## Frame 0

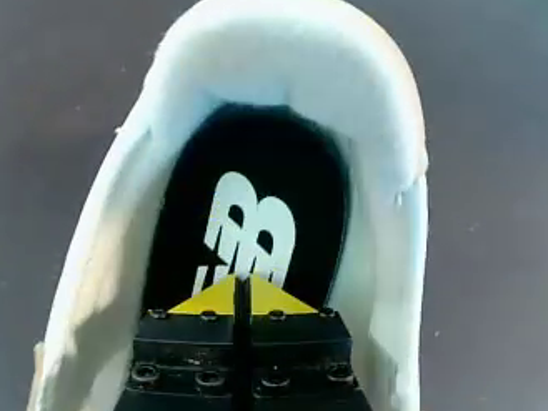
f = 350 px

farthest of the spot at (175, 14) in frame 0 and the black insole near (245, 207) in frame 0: spot at (175, 14) in frame 0
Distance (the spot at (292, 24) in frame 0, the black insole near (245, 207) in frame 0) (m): 0.08
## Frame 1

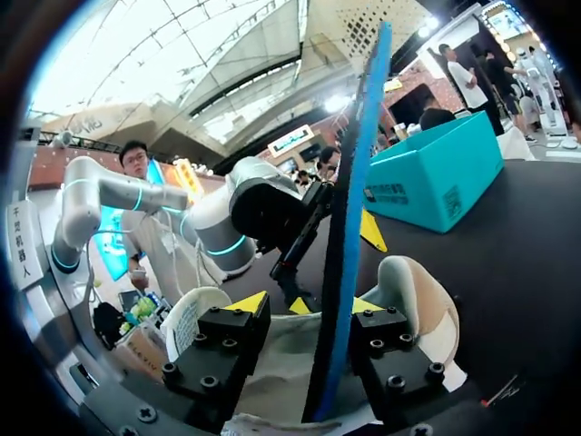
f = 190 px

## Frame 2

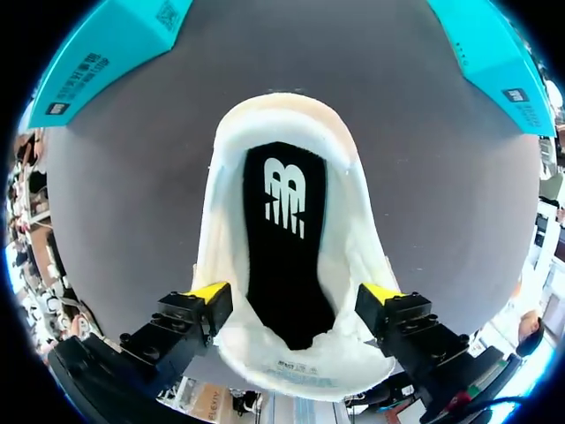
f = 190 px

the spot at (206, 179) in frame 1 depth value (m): 5.91
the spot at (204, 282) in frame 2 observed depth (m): 0.09
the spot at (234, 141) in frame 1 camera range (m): 6.32
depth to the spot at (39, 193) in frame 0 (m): 0.15
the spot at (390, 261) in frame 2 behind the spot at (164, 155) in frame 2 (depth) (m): 0.04
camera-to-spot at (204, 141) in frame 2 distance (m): 0.15
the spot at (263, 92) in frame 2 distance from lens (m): 0.14
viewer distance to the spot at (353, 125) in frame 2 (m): 0.16
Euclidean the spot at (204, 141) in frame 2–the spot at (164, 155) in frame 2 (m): 0.05
